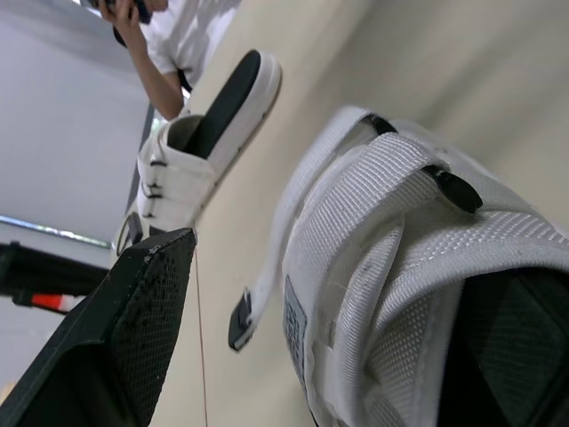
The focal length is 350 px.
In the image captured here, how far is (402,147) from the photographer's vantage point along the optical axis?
74 mm

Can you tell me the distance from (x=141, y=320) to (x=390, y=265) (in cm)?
4.9

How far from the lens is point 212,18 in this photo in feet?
3.04

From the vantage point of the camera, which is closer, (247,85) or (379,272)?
(379,272)

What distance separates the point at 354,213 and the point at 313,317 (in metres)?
0.03

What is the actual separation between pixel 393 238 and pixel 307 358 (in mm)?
36

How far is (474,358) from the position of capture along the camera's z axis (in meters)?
0.07

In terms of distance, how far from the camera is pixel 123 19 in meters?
0.84

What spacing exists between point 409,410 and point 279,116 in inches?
10.61

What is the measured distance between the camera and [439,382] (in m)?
0.07

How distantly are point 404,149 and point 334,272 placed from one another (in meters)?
0.03

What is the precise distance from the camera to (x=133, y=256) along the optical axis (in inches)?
2.77

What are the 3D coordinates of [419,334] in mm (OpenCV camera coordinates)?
(26, 24, 68)

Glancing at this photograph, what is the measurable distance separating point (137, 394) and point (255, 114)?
0.983 ft

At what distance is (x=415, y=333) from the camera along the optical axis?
68mm

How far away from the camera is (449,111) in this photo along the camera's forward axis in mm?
157

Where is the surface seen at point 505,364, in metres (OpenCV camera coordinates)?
(0.040, 0.027, 0.062)

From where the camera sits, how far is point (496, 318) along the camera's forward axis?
0.06 meters

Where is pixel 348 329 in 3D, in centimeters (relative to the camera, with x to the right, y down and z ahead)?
(1.3, 2.3, 7.0)

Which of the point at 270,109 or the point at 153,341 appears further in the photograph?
the point at 270,109

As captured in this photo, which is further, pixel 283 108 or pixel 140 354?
pixel 283 108
